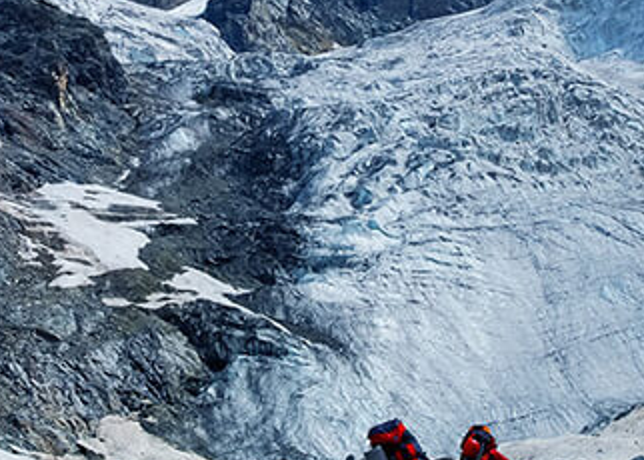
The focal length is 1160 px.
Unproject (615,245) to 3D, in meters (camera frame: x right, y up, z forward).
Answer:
(19.55, -0.96, 77.96)

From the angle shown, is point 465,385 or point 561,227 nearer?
point 465,385

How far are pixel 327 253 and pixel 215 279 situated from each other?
316 inches

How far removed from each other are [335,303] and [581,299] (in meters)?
15.2

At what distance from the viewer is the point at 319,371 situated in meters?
64.0

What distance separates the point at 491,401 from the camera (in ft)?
211

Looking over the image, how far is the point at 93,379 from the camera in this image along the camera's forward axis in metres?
59.5

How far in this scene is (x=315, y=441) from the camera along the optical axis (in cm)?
5902

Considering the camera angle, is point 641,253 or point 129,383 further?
point 641,253

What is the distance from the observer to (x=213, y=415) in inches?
2390

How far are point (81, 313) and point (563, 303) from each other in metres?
29.3

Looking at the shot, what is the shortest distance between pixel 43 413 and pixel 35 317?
791cm

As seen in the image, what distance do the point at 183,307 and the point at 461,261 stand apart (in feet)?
65.0

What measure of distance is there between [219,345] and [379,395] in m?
9.30

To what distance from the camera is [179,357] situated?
63.5m

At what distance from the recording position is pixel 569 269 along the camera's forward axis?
7558 centimetres

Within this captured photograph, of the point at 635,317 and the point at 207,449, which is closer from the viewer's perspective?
the point at 207,449

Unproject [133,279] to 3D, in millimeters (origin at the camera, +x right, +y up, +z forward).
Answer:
(-11420, -2934, 70239)

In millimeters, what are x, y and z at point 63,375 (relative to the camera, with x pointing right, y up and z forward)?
(-12965, -7220, 58523)

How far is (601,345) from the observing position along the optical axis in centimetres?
6802

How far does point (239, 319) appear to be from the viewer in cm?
6719
